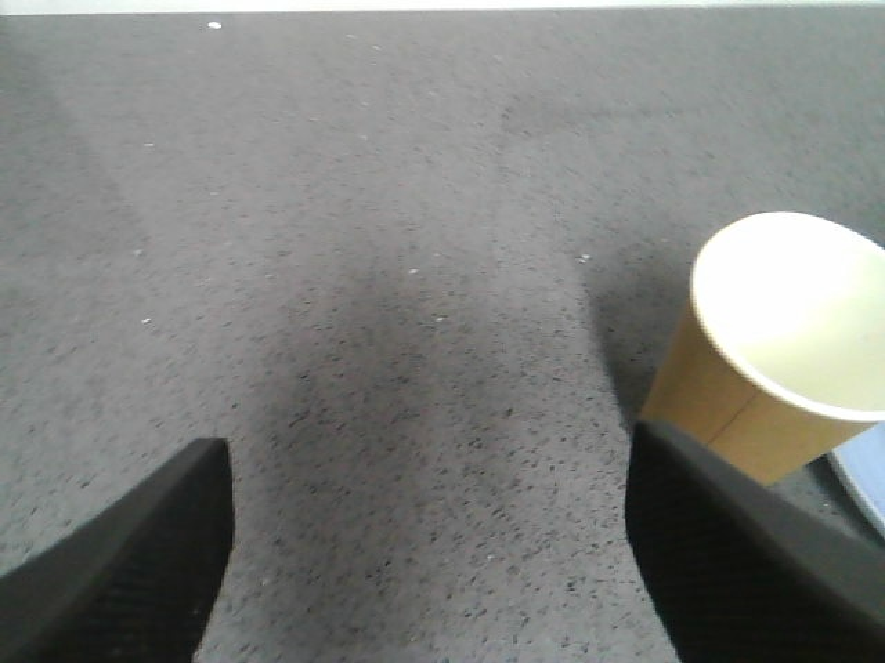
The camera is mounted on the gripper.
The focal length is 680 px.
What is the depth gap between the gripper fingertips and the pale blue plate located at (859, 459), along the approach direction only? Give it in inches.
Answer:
6.8
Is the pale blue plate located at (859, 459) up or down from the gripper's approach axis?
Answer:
down
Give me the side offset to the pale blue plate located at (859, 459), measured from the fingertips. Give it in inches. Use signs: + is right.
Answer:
8.3
